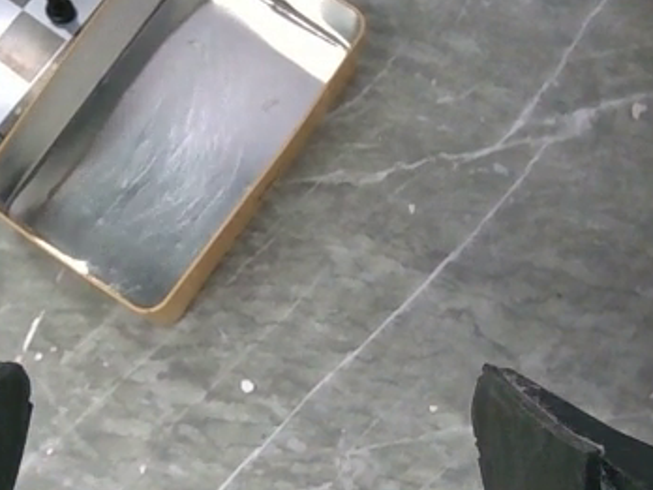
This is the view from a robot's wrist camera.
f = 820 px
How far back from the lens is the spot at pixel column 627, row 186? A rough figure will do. 46 cm
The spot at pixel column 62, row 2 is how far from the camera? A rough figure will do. 44 cm
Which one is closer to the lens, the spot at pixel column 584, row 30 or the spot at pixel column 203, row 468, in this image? The spot at pixel column 203, row 468
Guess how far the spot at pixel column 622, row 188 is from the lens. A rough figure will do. 46 cm
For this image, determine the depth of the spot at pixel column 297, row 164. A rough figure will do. 45 cm
